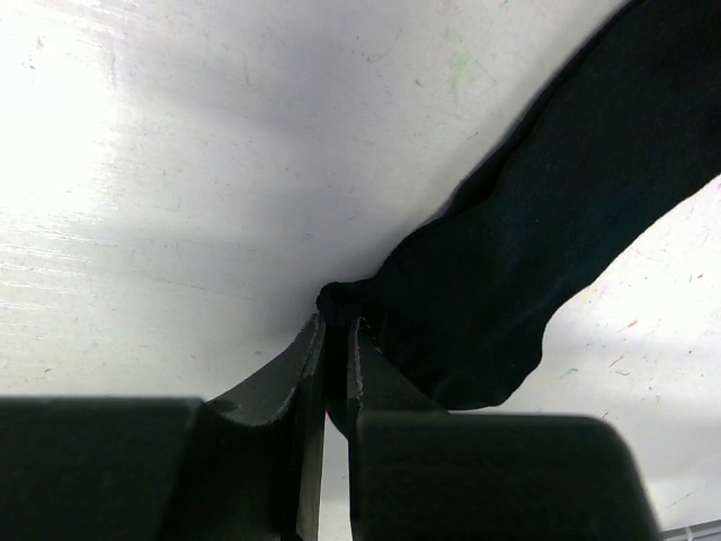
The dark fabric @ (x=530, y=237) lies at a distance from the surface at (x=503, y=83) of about 2.3in.
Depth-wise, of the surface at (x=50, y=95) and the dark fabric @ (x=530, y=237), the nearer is the surface at (x=50, y=95).
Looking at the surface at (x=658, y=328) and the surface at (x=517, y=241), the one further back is the surface at (x=658, y=328).
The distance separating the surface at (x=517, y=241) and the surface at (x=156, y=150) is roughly 4.8in.
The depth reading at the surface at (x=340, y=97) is 4.7in.
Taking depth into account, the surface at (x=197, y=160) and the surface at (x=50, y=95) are 1.3in apart.
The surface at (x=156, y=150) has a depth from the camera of 4.4in.
